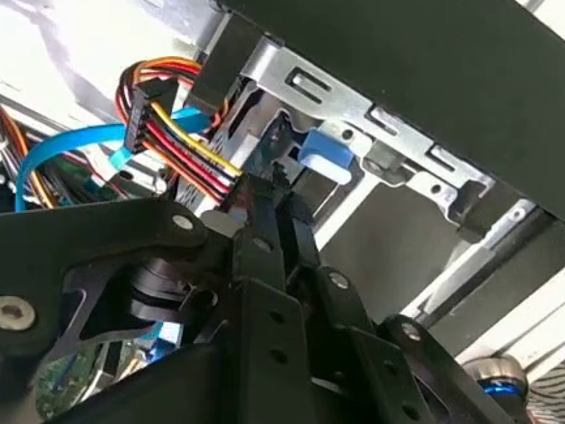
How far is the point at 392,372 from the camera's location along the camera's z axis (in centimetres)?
9.3

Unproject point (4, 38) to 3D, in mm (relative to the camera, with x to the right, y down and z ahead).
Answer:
(-155, -98, 280)

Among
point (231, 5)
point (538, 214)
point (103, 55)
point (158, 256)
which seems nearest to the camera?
point (158, 256)

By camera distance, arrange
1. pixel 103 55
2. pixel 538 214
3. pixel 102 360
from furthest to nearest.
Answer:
pixel 102 360, pixel 103 55, pixel 538 214

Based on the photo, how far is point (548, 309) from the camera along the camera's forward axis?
1.425 feet

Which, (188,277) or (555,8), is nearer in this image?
(188,277)

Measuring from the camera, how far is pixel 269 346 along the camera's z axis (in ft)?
0.27

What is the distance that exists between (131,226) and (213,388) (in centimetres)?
3.8

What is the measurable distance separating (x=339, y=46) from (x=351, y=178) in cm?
5.5

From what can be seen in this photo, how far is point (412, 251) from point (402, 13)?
11.7cm

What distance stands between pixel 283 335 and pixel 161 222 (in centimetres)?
3.8

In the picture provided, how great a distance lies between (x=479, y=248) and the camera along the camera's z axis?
0.17 meters

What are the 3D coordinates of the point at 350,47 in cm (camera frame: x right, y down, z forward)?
(1.6, -3.9, 12.8)

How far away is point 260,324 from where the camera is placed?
3.36 inches

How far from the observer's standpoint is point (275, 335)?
84 millimetres

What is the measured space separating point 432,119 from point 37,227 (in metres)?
0.10

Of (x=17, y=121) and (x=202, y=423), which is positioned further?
(x=17, y=121)

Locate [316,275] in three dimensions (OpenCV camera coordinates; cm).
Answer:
(0.8, 1.6, 12.7)

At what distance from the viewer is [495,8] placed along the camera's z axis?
0.13m

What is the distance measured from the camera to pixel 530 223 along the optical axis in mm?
167

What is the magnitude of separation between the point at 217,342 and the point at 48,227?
0.04m

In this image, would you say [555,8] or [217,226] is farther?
[555,8]

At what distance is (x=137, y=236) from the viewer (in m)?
0.10
